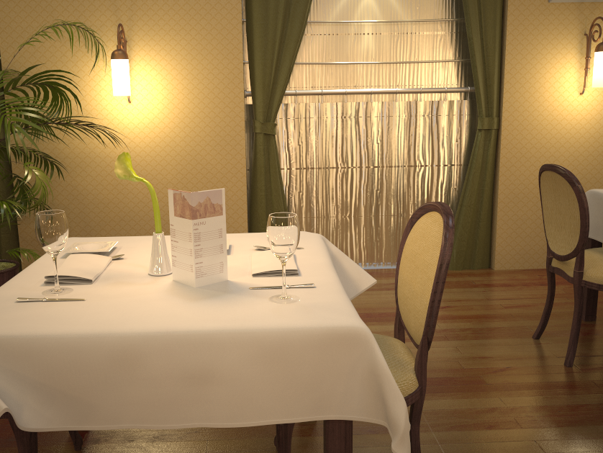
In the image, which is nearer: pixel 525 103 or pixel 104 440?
pixel 104 440

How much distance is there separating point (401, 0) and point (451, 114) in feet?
2.95

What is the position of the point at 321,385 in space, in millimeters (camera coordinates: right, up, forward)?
(47, -382, 1534)

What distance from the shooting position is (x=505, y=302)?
161 inches

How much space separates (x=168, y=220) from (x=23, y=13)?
1.70 metres

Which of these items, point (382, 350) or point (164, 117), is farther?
point (164, 117)

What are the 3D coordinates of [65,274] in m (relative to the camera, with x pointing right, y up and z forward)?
(-0.69, -0.14, 1.85)

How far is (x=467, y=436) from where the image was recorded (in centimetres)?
247

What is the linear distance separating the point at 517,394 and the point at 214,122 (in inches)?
106

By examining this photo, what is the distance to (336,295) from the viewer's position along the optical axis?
5.67ft

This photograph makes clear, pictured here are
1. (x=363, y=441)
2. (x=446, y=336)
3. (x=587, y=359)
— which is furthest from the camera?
(x=446, y=336)

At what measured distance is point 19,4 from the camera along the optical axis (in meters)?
4.23

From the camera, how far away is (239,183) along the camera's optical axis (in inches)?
180

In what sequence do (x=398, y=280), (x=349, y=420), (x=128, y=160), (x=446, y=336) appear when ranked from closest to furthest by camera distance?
(x=349, y=420), (x=128, y=160), (x=398, y=280), (x=446, y=336)

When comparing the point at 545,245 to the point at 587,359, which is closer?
the point at 587,359

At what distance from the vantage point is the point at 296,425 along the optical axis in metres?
2.55

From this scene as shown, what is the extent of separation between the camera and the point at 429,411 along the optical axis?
8.74ft

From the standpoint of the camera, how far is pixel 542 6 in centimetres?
450

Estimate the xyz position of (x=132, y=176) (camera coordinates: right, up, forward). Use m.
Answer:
(-0.51, 0.15, 1.91)

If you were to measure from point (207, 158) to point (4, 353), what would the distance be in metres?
3.17

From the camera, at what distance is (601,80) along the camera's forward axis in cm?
431

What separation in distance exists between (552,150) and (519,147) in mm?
241

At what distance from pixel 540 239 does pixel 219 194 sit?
11.9 ft
